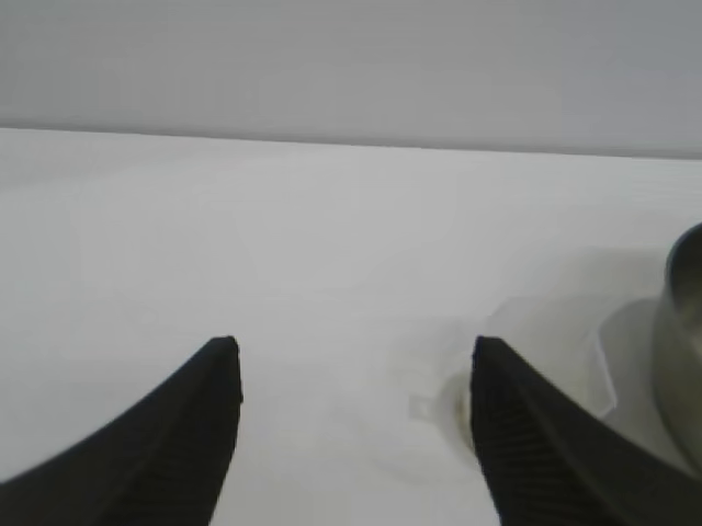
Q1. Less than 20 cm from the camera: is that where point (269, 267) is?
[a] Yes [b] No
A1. b

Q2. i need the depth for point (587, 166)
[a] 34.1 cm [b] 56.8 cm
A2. b

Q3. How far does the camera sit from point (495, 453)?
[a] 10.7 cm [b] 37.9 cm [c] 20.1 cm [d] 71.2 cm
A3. a

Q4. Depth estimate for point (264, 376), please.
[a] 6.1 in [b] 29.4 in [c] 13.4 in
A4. c

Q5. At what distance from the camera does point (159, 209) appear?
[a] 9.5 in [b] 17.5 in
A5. b

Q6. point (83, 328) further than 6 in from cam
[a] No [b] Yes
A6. b

